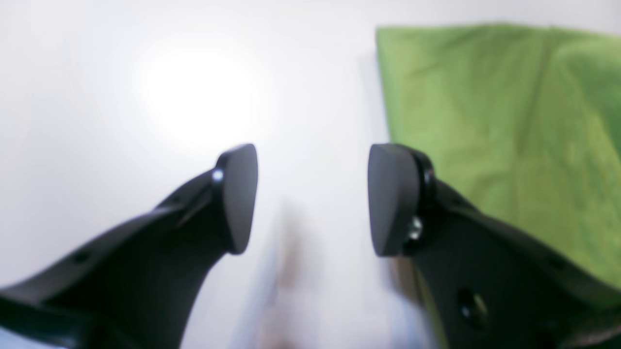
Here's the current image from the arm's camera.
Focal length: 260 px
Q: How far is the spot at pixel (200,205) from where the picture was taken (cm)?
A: 7.4
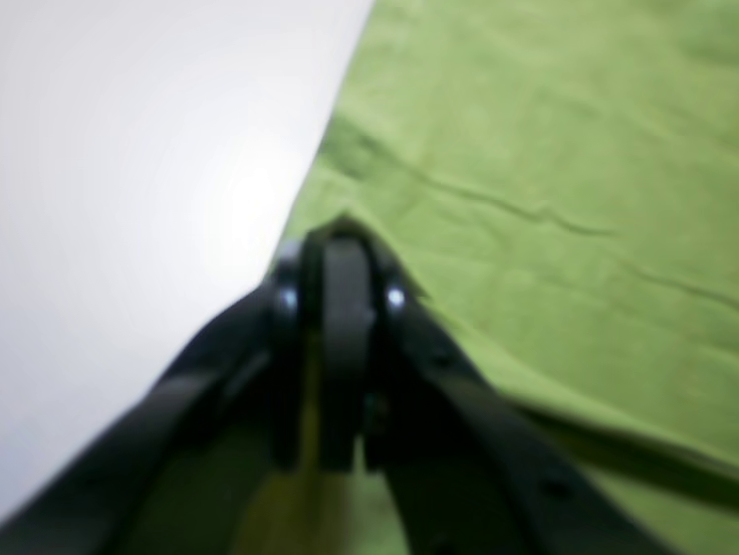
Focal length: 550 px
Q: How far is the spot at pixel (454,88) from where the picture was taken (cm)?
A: 21.3
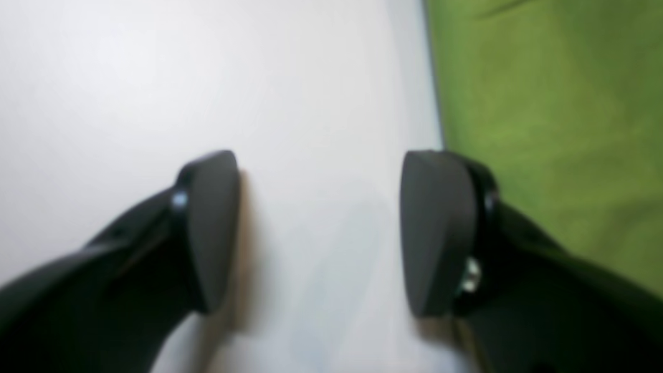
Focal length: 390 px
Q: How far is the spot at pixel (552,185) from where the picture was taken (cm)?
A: 11.9
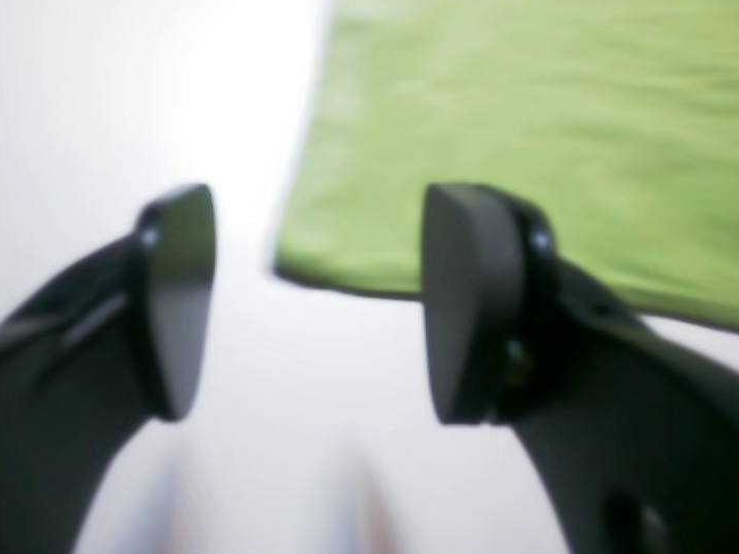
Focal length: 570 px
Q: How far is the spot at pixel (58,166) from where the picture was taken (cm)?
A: 19.2
